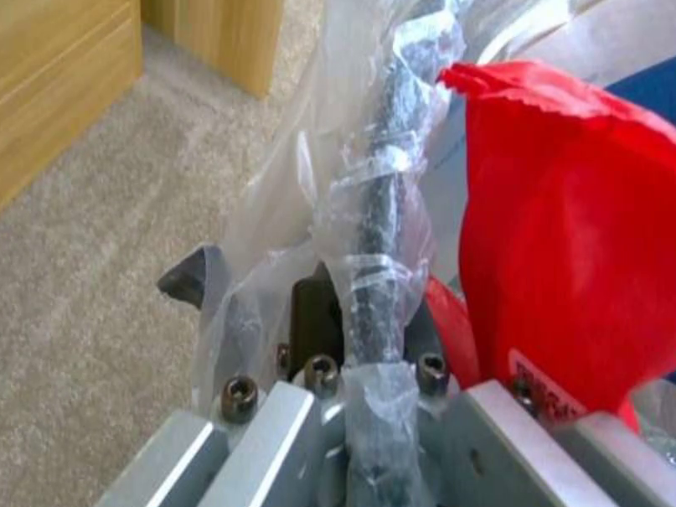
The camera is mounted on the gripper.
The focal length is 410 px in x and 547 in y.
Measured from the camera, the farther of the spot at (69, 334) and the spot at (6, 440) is the spot at (69, 334).
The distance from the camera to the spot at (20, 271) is 15.6 inches.
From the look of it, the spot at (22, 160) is 16.8 inches from the camera.
